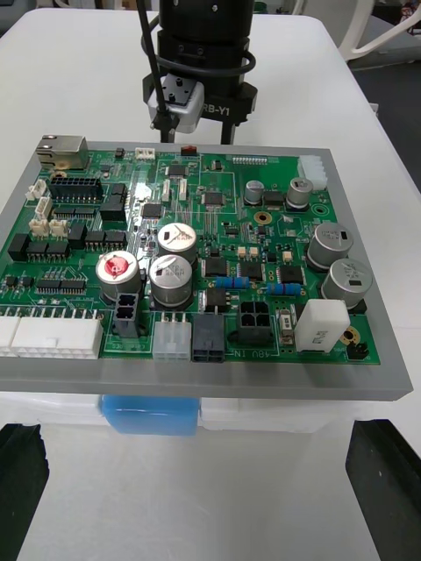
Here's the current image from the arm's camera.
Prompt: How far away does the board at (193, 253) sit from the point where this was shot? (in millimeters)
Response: Around 156 mm.

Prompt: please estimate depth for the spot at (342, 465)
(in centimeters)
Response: About 25.2 cm from the camera.

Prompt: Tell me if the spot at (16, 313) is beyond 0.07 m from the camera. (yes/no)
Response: Yes.

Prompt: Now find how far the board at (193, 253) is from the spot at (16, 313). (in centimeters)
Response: I'd say 8.0 cm.

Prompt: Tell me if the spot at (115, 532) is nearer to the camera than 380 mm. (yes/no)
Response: Yes.

